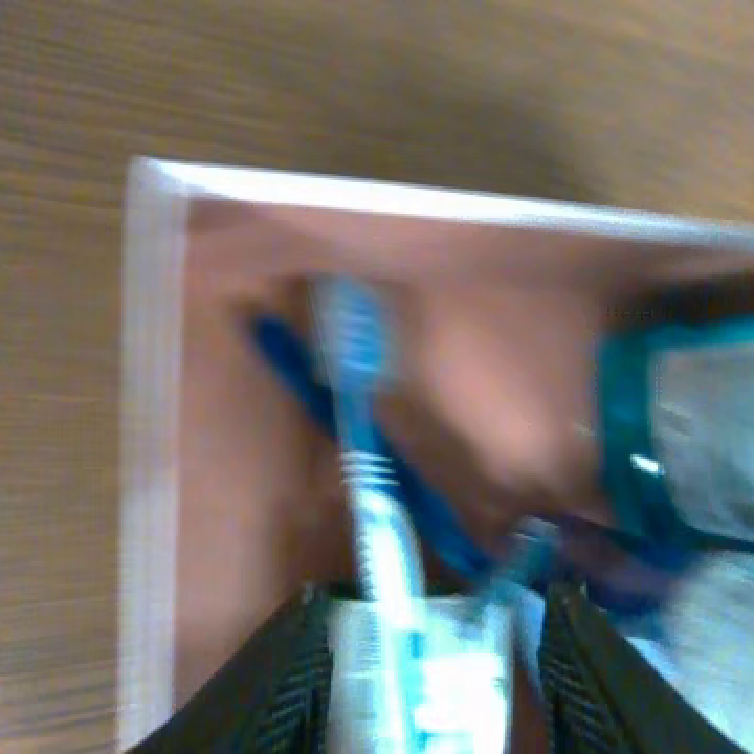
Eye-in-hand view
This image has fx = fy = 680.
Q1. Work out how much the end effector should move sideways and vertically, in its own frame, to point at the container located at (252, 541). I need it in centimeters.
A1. It's 5.9 cm to the left and 6.9 cm down.

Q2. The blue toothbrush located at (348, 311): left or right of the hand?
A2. My answer: left.

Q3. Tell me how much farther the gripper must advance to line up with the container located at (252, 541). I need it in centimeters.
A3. Roughly 10.0 cm ahead of the tips.

